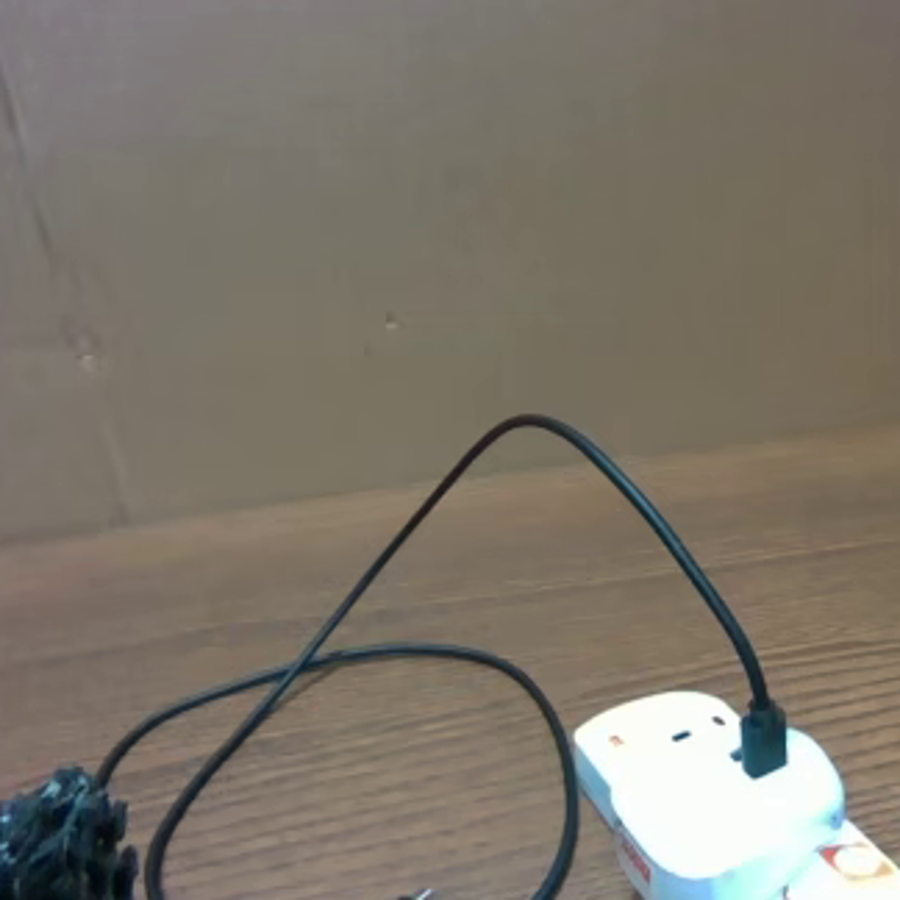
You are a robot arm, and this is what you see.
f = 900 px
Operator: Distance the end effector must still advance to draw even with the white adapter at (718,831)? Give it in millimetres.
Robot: 127 mm
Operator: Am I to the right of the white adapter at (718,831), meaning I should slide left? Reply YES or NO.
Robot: NO
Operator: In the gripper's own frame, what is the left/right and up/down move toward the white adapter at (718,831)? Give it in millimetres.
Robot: right by 40 mm / down by 127 mm
